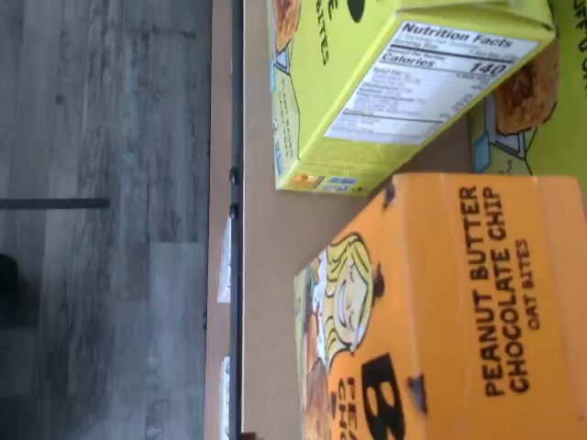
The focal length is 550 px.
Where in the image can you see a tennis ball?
I can't answer that: there isn't a tennis ball in the photo.

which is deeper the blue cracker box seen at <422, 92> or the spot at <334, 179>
I'd need a view that shows the blue cracker box, and this one doesn't.

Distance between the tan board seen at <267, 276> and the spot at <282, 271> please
It's about 0.8 centimeters.

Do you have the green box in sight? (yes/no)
yes

